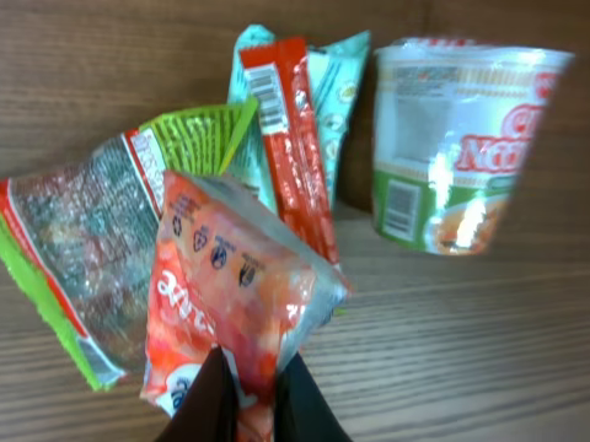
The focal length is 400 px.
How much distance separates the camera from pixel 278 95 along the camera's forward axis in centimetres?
20.0

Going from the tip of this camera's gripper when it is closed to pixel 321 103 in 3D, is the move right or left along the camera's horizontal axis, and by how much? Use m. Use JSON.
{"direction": "right", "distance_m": 0.023}

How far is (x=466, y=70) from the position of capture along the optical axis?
19.0 centimetres

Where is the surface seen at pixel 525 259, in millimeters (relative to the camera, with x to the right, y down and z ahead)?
(188, 32, 345)

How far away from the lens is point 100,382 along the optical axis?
21.8cm

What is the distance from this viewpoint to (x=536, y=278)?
35.4cm

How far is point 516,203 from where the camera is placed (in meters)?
0.329

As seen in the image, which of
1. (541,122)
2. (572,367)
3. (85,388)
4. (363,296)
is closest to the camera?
(85,388)

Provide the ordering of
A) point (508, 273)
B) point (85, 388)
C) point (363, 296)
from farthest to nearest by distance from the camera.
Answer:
point (508, 273)
point (363, 296)
point (85, 388)

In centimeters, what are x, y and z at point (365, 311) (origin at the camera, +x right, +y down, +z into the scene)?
(5.1, 6.7, 30.1)

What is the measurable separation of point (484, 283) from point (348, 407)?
147mm

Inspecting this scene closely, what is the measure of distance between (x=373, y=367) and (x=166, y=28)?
0.903 feet

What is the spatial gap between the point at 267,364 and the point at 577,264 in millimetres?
381

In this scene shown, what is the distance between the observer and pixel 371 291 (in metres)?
0.299

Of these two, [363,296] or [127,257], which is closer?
[127,257]

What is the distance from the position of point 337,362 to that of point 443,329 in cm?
9.3

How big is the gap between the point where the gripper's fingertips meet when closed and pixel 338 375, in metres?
0.229

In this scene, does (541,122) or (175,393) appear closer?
(175,393)

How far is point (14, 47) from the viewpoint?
0.630 ft

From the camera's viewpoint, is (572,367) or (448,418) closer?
(448,418)

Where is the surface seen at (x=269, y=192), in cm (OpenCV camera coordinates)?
(-1.4, -1.6, 21.6)

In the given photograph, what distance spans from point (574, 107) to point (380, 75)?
0.202 metres

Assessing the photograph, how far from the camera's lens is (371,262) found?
294 mm

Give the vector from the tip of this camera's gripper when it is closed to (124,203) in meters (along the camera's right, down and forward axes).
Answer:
(-0.079, -0.044, 0.104)

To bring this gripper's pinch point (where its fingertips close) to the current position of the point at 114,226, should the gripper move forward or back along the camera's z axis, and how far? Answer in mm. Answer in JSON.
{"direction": "forward", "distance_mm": 104}

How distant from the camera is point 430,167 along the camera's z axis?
0.214m

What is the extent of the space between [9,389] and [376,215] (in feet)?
0.812
